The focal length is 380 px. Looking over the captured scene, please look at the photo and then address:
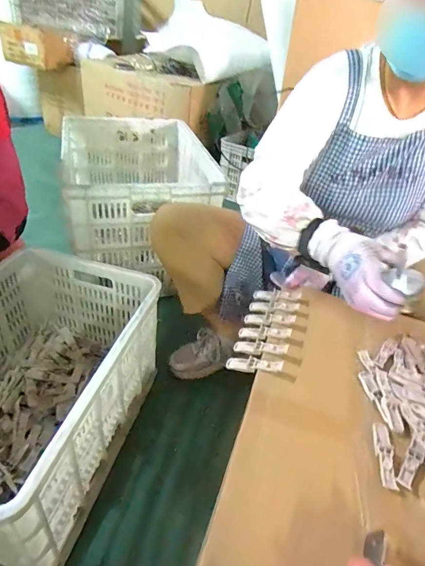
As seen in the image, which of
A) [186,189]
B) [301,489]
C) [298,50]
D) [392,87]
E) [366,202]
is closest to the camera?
[301,489]

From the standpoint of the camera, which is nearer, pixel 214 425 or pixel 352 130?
pixel 352 130

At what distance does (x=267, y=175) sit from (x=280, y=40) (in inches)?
51.76

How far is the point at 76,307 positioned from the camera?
3.311ft

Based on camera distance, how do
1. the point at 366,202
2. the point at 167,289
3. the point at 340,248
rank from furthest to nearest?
1. the point at 167,289
2. the point at 366,202
3. the point at 340,248

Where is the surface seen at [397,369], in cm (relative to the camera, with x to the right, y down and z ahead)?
(31.5, 14.7, 64.0)

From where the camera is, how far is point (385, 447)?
1.760 feet

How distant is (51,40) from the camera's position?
205.2 centimetres

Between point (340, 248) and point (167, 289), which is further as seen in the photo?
point (167, 289)

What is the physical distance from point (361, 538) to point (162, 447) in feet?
1.725

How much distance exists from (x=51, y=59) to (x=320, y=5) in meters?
1.521

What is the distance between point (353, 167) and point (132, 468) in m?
0.772

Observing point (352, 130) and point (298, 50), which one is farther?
point (298, 50)

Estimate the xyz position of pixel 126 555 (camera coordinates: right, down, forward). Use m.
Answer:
(-0.165, 0.527, 0.729)

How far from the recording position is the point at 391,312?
0.569 m

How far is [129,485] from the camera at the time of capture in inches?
30.33

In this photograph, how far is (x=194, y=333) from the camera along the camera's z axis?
1.035m

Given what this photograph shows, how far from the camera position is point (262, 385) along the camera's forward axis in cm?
60.6

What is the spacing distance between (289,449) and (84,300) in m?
0.688

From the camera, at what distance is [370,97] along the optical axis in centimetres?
73.7

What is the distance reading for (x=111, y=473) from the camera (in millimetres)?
764

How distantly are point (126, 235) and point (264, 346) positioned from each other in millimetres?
626

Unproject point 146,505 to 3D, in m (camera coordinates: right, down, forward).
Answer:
(-0.136, 0.462, 0.781)
